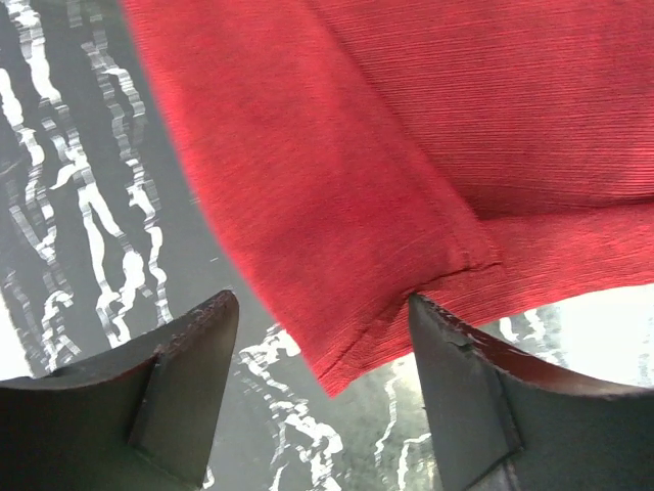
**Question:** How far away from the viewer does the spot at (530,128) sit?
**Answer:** About 12.3 cm

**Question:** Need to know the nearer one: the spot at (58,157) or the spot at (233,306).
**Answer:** The spot at (233,306)

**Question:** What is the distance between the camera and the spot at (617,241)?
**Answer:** About 11.7 cm

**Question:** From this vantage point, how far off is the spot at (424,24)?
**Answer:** About 12.7 cm

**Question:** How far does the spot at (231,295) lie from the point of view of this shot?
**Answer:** About 13.9 cm

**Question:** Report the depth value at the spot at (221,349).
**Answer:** About 12.4 cm

